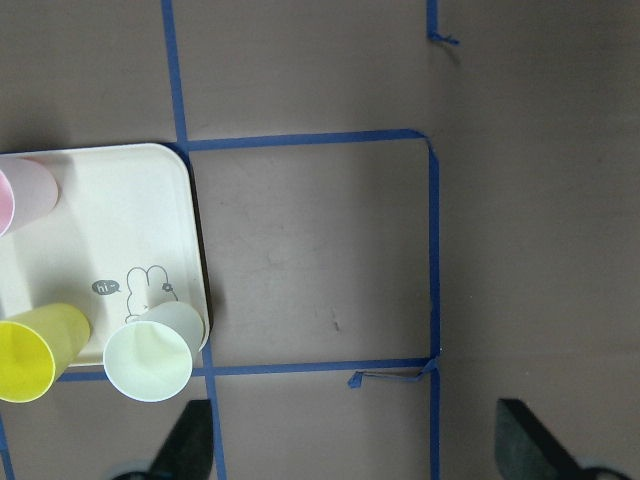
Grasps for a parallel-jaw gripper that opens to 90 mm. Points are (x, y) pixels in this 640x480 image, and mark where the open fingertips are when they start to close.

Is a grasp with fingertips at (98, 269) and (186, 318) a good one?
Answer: No

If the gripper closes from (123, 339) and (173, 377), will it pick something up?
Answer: No

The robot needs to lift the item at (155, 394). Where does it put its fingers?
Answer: [[119, 318], [187, 385]]

